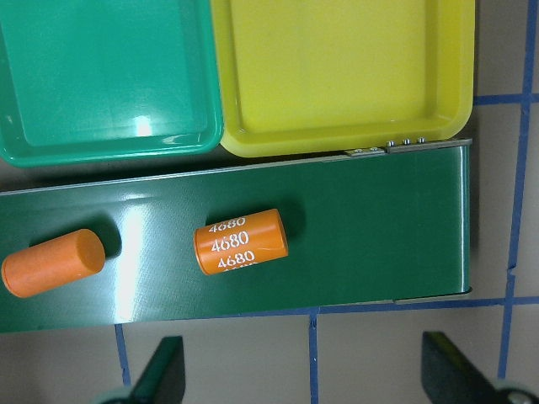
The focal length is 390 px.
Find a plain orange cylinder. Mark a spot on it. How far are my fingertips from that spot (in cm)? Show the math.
Where the fingertips would meet: at (300, 345), depth: about 16.0 cm
Plain orange cylinder: at (72, 257), depth: about 36.8 cm
Ahead = object depth - fingertip depth = 36.8 - 16.0 = 20.8 cm
Right of the fingertips: about -20.2 cm
Down from the fingertips: about -0.5 cm
Total distance = sqrt(ahead^2 + right^2 + down^2) = sqrt(20.8^2 + (-20.2)^2 + (-0.5)^2) = 29.0 cm
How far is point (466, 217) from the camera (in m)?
0.384
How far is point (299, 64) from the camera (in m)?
0.415
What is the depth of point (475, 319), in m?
0.478
